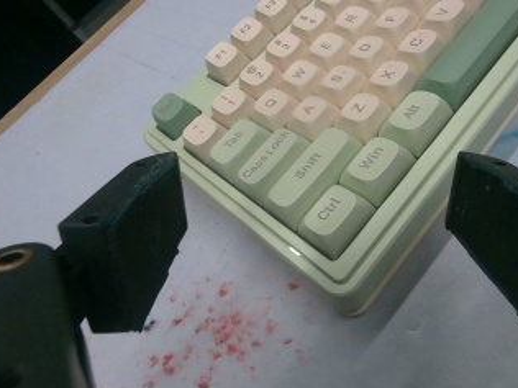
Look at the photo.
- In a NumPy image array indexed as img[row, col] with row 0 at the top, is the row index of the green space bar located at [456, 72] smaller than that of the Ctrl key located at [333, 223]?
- Yes
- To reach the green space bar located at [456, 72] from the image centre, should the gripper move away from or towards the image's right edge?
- Towards
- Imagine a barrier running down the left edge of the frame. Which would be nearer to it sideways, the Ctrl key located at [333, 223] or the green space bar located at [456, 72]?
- The Ctrl key
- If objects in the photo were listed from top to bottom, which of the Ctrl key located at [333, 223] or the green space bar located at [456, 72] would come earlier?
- The green space bar
